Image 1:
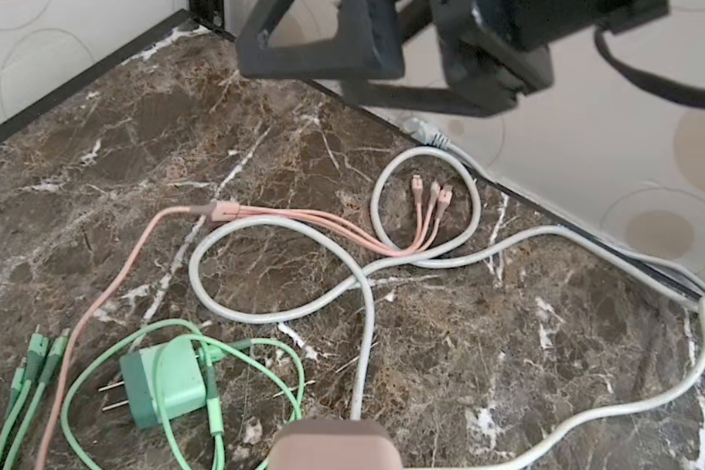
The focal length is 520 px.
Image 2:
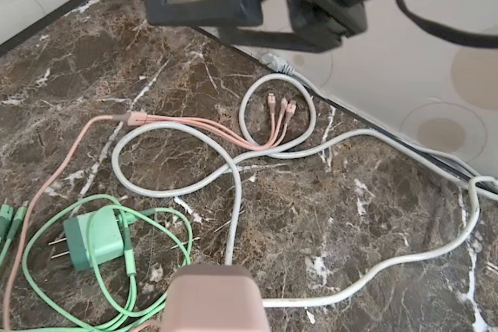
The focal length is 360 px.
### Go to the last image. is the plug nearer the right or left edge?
left

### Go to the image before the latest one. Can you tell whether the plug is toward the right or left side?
left

